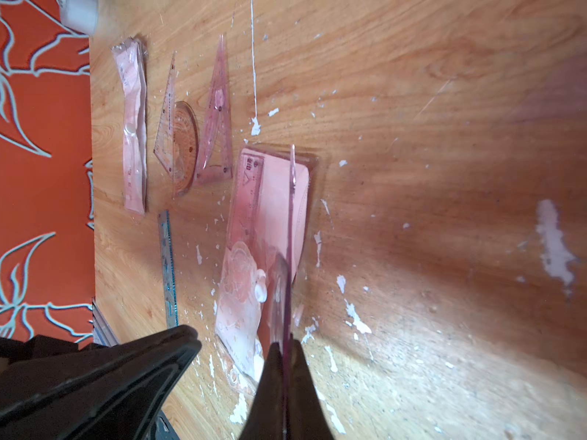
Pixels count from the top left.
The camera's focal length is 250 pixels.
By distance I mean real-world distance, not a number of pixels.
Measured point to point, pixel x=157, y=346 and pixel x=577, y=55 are 201 mm apart.
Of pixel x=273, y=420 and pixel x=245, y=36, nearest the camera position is pixel x=273, y=420.
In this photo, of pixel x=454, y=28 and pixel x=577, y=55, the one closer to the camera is pixel x=577, y=55.
